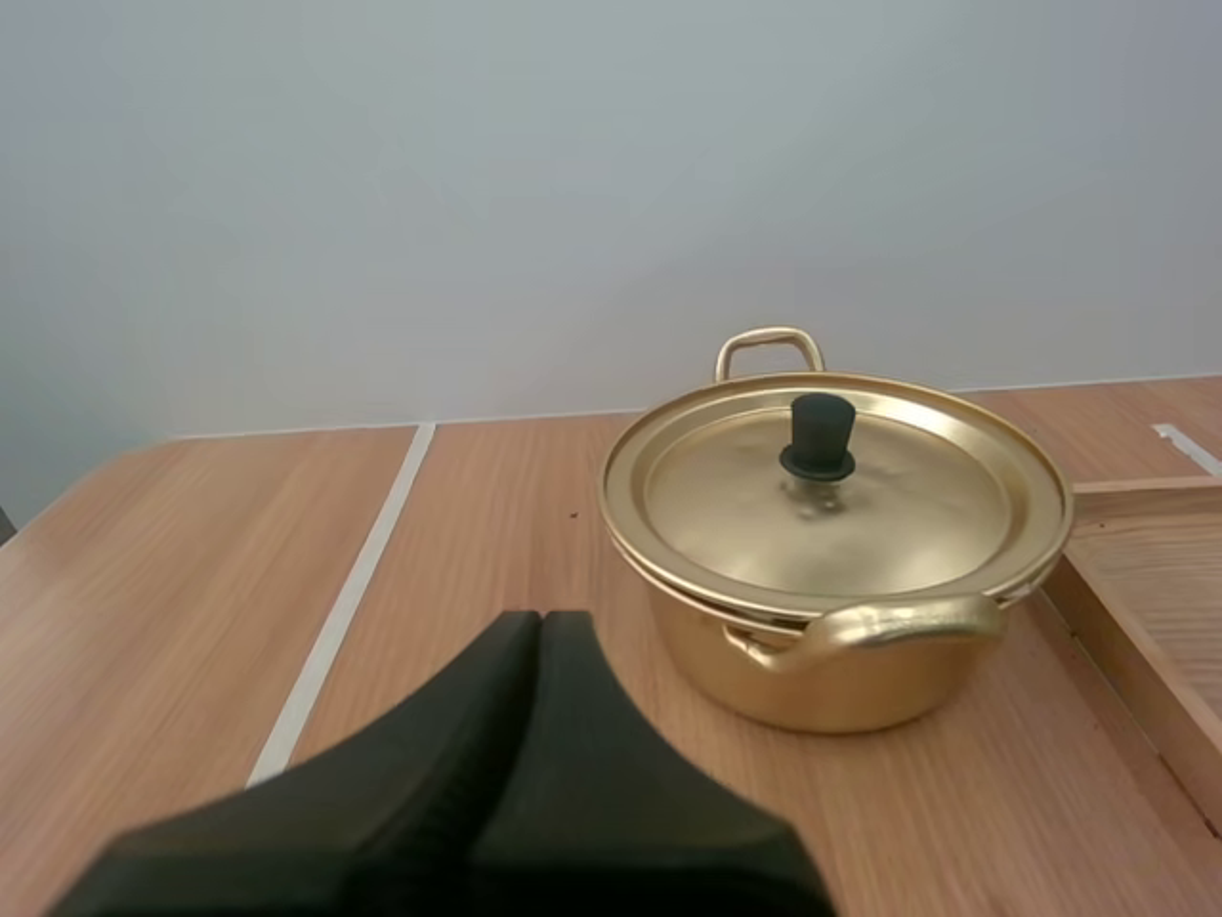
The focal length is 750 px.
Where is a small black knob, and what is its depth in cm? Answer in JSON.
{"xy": [821, 436], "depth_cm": 26.6}
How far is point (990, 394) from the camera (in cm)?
48.1
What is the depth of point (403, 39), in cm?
38.6
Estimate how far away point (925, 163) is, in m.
0.417
